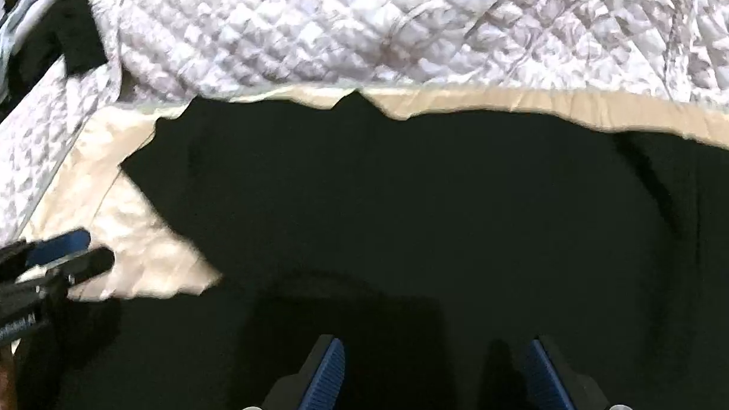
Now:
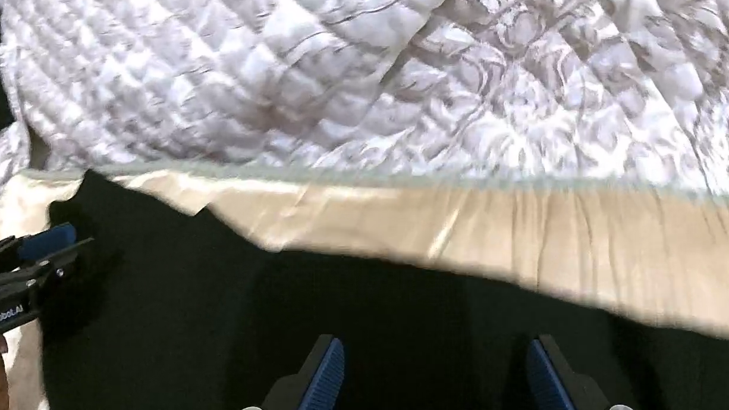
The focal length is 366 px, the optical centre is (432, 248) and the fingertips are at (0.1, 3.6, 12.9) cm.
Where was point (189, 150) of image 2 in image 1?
[306, 80]
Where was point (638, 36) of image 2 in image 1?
[620, 13]
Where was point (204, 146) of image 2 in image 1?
[323, 76]
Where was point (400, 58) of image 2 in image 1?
[478, 21]
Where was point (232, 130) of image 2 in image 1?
[352, 63]
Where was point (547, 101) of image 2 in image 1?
[566, 53]
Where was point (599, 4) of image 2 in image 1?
out of view
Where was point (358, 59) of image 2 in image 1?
[457, 17]
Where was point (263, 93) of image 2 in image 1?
[387, 34]
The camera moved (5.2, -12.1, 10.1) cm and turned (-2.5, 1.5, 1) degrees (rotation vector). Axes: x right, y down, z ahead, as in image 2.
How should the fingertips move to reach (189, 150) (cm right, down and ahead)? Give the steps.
Match in image 1: (306, 80)
Lens distortion: too large to triangulate
Depth by eye ≈ 25.1 cm
Right of the camera ≈ -20.5 cm
Down from the camera ≈ -8.2 cm
Offset = (right, down, depth) - fingertips = (-20.5, -8.2, 25.1) - (0.1, 3.6, 12.9) = (-20.6, -11.8, 12.2) cm
Between the fingers? no
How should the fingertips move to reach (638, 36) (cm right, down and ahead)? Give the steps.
Match in image 1: (620, 13)
Lens distortion: too large to triangulate
Depth by eye ≈ 16.4 cm
Right of the camera ≈ 12.2 cm
Down from the camera ≈ -12.6 cm
Offset = (right, down, depth) - fingertips = (12.2, -12.6, 16.4) - (0.1, 3.6, 12.9) = (12.1, -16.2, 3.5) cm
Between the fingers? no
